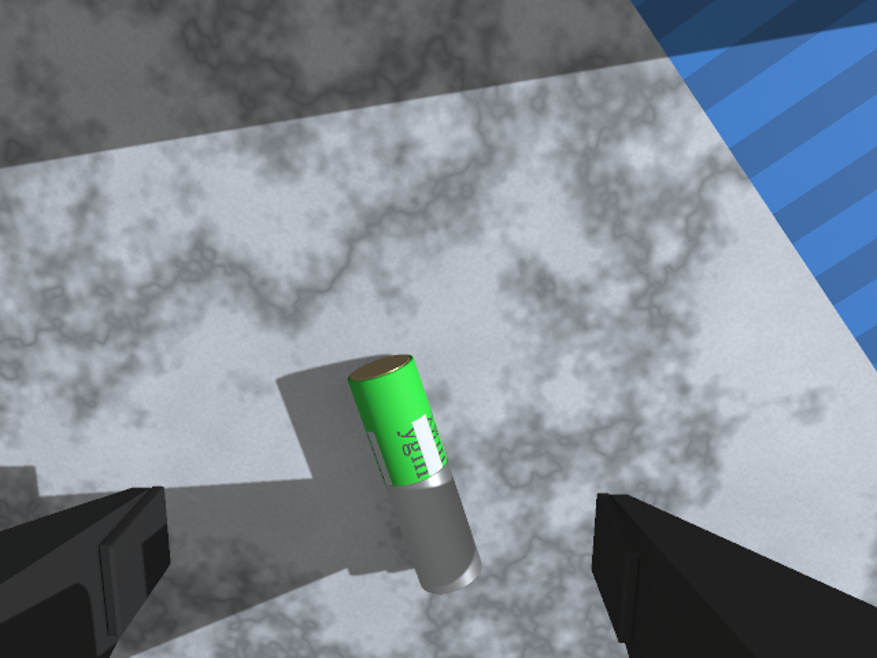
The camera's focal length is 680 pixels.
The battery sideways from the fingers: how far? 0.6 cm right
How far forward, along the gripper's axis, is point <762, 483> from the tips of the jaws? 2.5 cm
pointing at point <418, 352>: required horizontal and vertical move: 0.6 cm right / 2.7 cm up
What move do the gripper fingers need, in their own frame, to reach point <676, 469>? 6.4 cm right / 0.0 cm up / 2.5 cm forward
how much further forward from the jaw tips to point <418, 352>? 2.5 cm
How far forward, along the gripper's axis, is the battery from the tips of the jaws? 1.1 cm
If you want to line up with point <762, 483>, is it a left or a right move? right
